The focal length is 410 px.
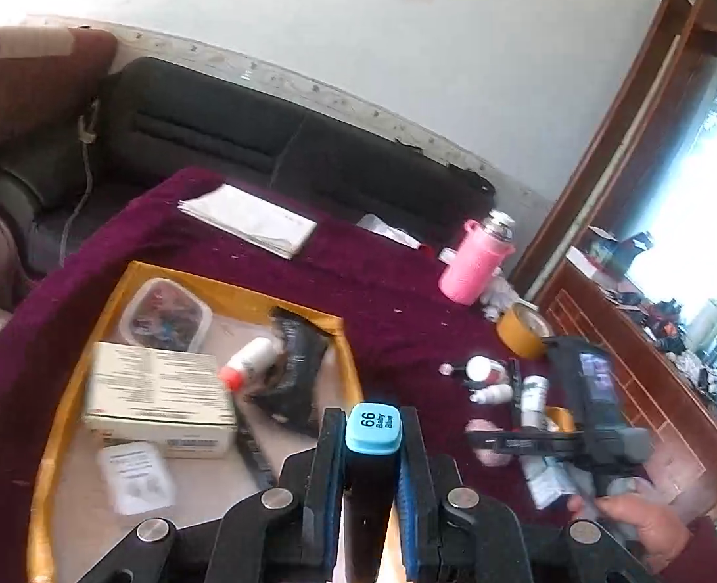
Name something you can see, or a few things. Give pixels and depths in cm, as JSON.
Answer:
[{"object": "white box", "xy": [160, 401], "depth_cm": 23.3}, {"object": "black pouch", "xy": [298, 361], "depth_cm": 34.6}, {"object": "yellow tray", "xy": [68, 403], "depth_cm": 19.6}, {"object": "black marker", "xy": [367, 506], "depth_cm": 10.0}, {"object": "charger", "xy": [137, 476], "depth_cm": 19.6}]

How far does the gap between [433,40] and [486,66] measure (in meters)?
0.27

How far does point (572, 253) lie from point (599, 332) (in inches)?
15.13

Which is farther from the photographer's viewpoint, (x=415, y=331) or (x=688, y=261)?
(x=688, y=261)

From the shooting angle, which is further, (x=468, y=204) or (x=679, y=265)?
(x=468, y=204)

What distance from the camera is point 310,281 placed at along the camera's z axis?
550mm

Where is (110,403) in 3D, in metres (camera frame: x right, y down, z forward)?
(-0.155, 0.067, 0.211)

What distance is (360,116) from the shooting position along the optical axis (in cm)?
165.9

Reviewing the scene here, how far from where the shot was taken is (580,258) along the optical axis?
4.785 ft

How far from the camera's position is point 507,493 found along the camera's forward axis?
0.36 m

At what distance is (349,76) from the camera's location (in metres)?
1.57

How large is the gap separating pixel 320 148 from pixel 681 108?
1631mm

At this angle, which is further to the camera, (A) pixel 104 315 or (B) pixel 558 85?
(B) pixel 558 85

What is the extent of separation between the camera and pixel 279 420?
30.9 cm

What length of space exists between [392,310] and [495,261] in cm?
24.4

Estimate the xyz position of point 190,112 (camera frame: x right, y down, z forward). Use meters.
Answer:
(-0.633, -0.684, 1.330)

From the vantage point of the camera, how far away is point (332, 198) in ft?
5.07

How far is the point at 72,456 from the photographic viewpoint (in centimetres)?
19.5
